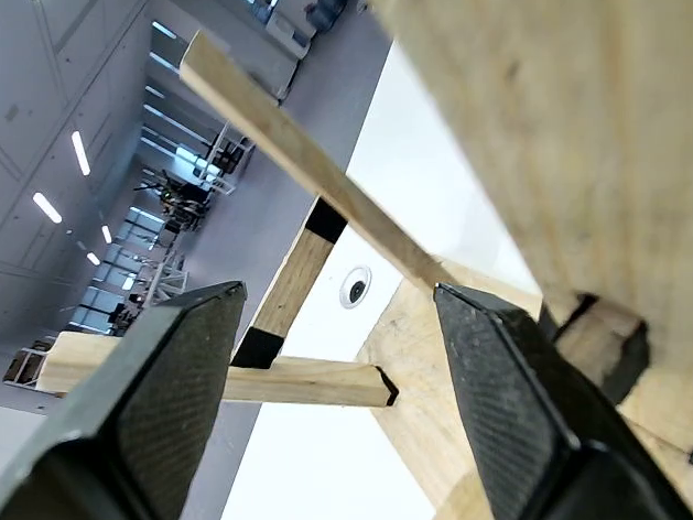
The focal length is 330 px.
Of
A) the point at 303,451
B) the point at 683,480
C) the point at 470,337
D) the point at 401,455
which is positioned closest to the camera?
the point at 470,337

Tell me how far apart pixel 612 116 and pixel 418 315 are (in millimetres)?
216

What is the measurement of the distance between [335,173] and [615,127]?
0.116 meters

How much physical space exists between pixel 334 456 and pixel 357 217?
0.735 ft

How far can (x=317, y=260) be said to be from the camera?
0.611 feet

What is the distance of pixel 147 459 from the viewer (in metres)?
0.053

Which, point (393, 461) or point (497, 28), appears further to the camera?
point (393, 461)

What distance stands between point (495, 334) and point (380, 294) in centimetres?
26.7

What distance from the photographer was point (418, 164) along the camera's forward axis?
376 mm

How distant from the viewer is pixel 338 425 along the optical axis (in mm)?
296

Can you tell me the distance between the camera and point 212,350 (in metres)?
0.078

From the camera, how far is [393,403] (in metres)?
0.249

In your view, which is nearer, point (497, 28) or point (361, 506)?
point (497, 28)

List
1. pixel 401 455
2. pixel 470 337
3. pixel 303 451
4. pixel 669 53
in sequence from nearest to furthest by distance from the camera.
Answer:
pixel 669 53
pixel 470 337
pixel 401 455
pixel 303 451

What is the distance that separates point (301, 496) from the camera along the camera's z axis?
0.295 meters

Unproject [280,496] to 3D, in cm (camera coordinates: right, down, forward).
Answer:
(-6.5, 23.2, 31.8)

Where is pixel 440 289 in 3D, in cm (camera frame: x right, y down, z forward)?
(2.5, 0.8, 9.0)

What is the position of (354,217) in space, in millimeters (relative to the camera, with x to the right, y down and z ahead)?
(4, -22, 173)

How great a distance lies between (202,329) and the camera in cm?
7.3

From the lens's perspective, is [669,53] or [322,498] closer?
[669,53]

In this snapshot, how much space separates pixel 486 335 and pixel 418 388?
18.7 centimetres

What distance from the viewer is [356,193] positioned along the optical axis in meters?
0.171
